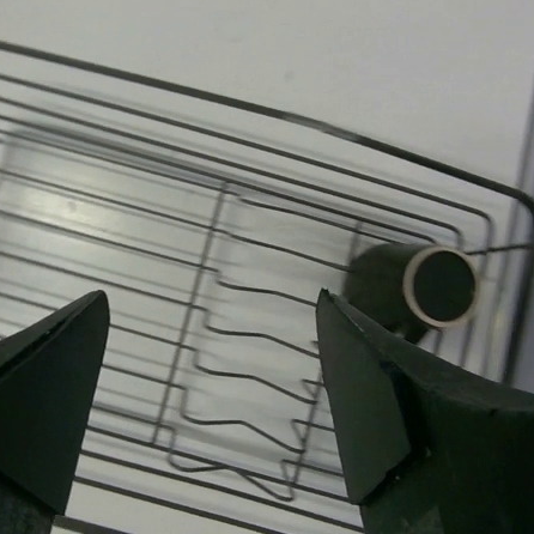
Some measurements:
Given that the dark mug @ <413, 289> won't move, must the dish rack @ <28, 180> go left or right to reach it? Right
Up or down: where is the dark mug @ <413, 289> in the image relative to the dish rack @ <28, 180>? Down
